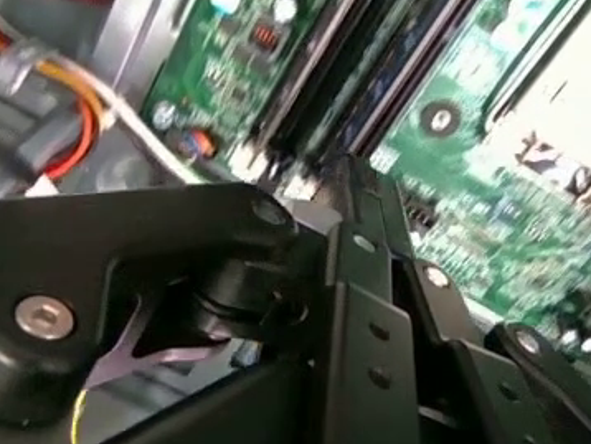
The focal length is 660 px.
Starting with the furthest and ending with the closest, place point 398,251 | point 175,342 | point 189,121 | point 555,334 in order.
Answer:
1. point 555,334
2. point 189,121
3. point 398,251
4. point 175,342

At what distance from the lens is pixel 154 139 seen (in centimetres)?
20.2

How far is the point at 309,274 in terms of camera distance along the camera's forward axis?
0.118m

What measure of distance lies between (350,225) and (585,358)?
0.506 ft

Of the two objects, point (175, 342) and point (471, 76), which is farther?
point (471, 76)

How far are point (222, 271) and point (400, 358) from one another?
3.5 centimetres

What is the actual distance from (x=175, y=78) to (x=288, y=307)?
0.364ft

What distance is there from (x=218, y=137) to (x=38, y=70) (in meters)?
0.056

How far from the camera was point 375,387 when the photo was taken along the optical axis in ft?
0.270

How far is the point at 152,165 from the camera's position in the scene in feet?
0.739

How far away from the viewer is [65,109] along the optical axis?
0.599ft

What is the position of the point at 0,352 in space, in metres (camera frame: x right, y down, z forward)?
(-0.031, 0.014, 0.068)

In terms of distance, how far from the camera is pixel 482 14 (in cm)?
18.4

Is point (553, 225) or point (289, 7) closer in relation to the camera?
point (289, 7)

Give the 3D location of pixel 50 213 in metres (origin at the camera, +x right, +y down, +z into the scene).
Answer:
(-0.034, -0.001, 0.092)

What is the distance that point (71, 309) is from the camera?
3.05 inches

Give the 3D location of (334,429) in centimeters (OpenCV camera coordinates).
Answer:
(0.4, 2.3, 7.2)

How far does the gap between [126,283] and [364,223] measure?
0.058 metres

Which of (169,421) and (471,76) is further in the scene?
(471,76)

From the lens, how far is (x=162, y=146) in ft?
0.683

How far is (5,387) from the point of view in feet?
0.228

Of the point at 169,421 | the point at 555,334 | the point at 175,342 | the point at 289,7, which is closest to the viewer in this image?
the point at 169,421

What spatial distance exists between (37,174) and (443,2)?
0.115 metres
